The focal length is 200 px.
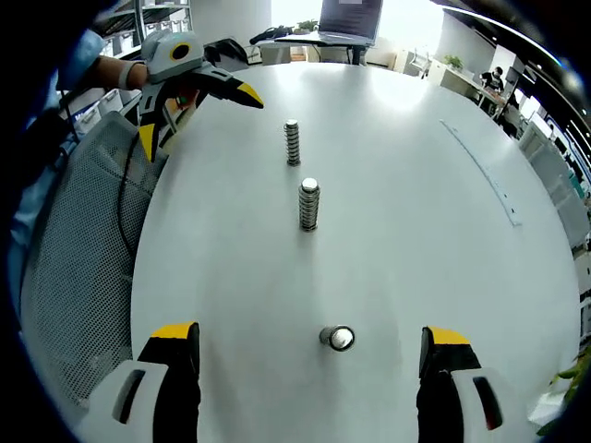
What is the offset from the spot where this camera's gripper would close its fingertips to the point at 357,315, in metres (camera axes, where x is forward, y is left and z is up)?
(0.024, -0.041, -0.004)

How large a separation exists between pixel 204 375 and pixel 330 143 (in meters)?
0.305

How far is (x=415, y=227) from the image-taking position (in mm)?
189

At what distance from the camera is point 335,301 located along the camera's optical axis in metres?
0.156

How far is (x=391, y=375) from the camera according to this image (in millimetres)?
123

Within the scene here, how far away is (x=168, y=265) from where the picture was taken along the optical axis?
168 millimetres

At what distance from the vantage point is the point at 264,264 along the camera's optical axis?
0.171m

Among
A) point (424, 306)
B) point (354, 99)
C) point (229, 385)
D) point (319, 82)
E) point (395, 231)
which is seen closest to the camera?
point (229, 385)

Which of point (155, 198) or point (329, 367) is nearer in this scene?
point (329, 367)

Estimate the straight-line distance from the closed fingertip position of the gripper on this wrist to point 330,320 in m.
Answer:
0.029

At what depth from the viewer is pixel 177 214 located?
0.197 m

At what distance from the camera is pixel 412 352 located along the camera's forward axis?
0.131m

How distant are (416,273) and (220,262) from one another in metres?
0.187

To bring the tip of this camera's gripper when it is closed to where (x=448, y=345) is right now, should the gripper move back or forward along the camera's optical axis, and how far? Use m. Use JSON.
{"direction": "back", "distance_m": 0.065}

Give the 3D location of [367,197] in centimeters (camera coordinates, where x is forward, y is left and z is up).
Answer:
(20.5, -7.0, 4.2)

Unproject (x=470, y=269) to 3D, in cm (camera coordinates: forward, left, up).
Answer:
(16.4, -19.3, -4.0)

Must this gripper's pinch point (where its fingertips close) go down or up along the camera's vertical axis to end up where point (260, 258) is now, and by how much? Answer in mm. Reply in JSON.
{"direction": "up", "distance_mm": 41}

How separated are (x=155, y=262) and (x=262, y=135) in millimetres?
225

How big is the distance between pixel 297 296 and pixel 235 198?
12.5 centimetres

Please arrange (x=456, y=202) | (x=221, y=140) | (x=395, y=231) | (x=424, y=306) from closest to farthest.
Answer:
1. (x=424, y=306)
2. (x=395, y=231)
3. (x=456, y=202)
4. (x=221, y=140)

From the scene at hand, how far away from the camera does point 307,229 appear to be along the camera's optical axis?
0.185m

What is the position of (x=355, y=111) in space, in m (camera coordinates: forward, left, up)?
(0.303, -0.097, 0.232)

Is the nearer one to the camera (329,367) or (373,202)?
(329,367)

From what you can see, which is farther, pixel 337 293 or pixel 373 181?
pixel 373 181

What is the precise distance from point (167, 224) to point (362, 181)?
0.774 feet

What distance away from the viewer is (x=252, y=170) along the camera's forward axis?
0.737 ft

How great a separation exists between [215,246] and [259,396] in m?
0.143
